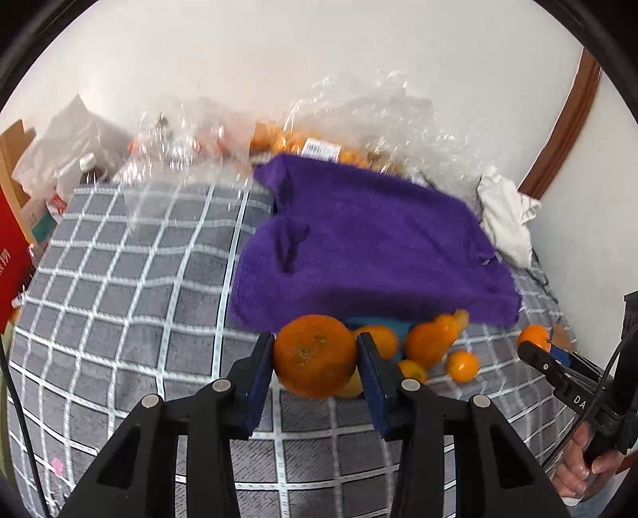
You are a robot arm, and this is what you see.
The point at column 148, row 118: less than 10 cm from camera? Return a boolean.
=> False
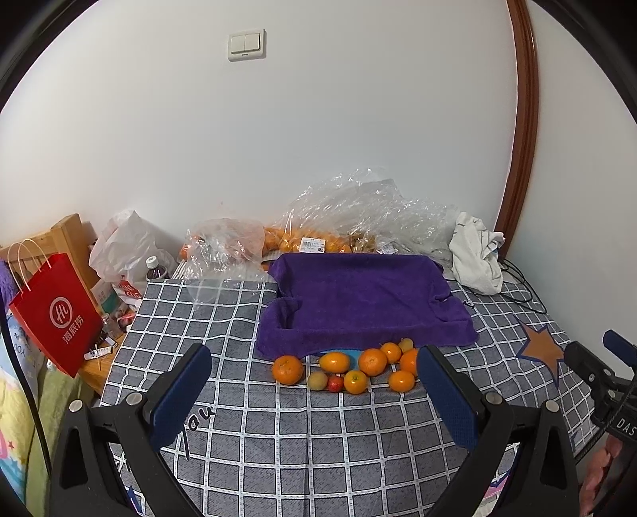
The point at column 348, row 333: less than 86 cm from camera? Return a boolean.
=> True
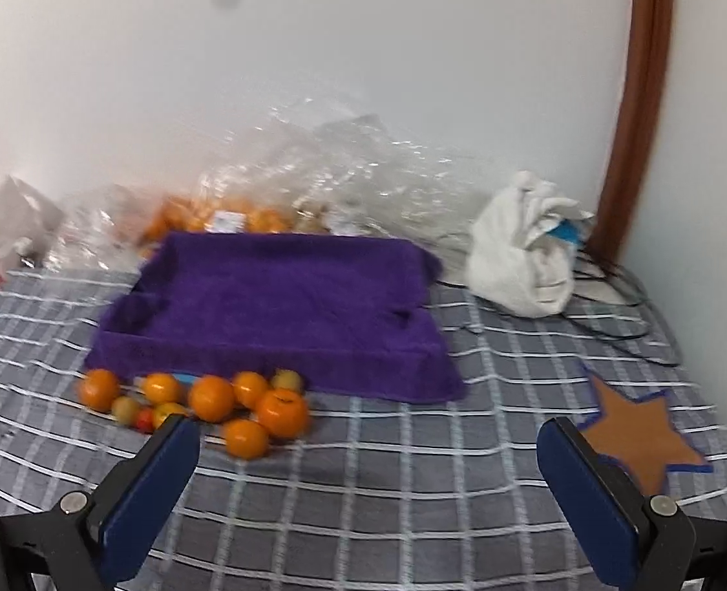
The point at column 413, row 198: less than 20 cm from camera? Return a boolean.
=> False
